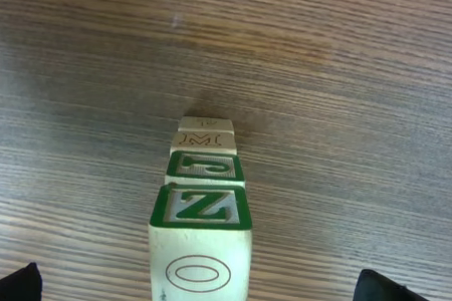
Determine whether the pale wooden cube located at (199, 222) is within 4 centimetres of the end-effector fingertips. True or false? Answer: true
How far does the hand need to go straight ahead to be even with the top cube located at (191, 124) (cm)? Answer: 10.4 centimetres
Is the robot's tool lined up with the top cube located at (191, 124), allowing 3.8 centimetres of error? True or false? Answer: true
